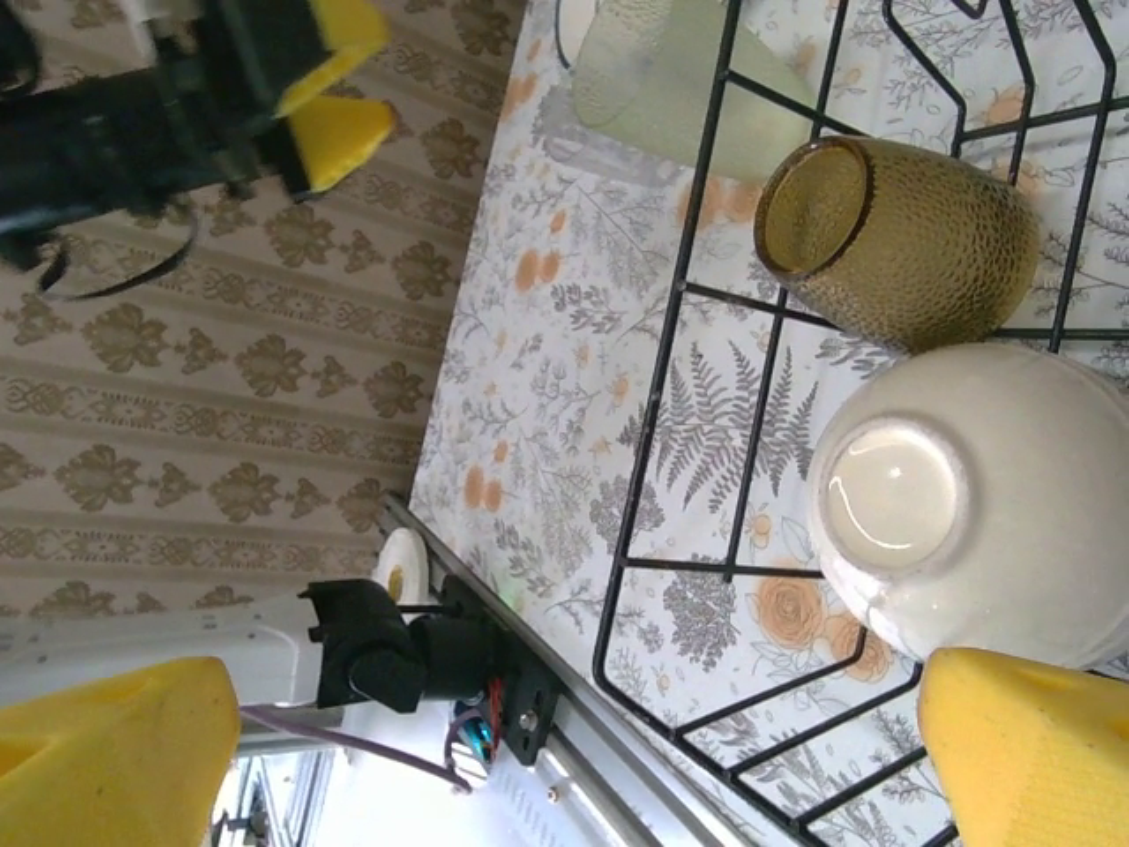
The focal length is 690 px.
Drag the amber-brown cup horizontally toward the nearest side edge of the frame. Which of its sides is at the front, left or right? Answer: Right.
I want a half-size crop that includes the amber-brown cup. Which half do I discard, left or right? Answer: Left.
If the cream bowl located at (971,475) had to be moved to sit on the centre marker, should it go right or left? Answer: Left.
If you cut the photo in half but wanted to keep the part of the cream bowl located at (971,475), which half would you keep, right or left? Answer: Right.
